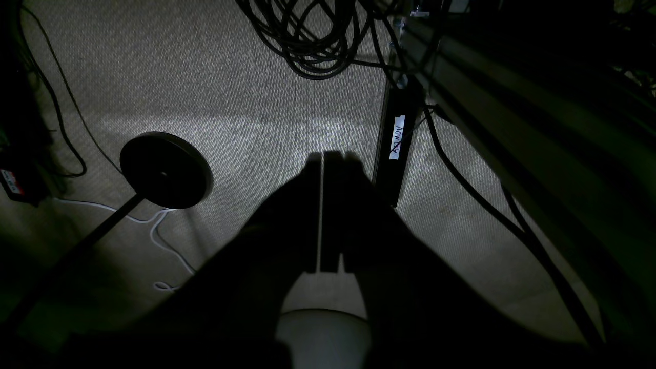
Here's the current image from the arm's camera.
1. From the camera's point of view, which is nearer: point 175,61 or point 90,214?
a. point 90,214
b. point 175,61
b. point 175,61
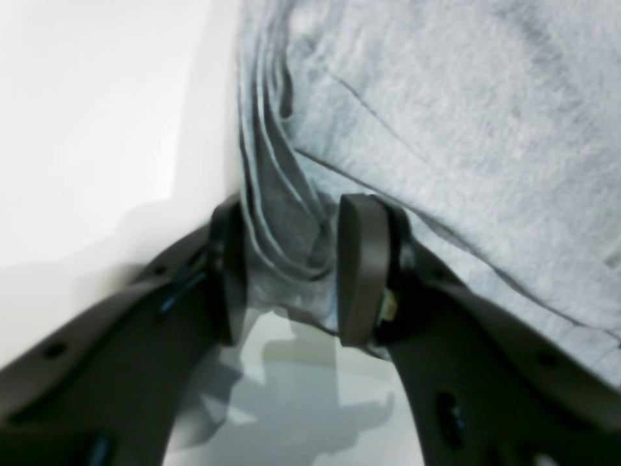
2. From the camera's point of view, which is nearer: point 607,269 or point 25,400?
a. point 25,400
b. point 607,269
a. point 25,400
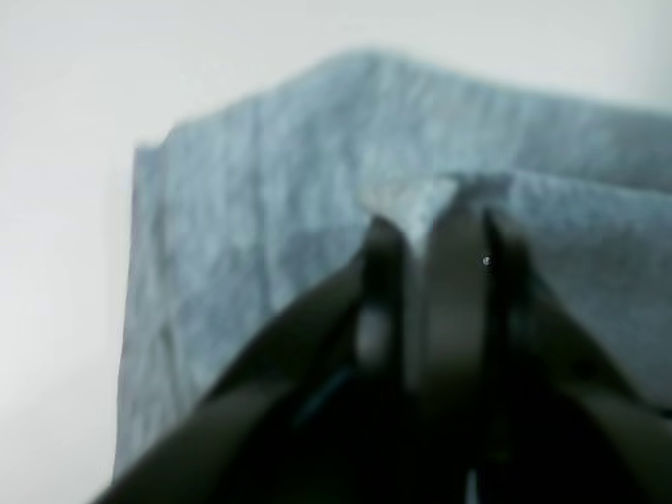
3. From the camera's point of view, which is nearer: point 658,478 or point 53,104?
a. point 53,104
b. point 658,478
b. point 658,478
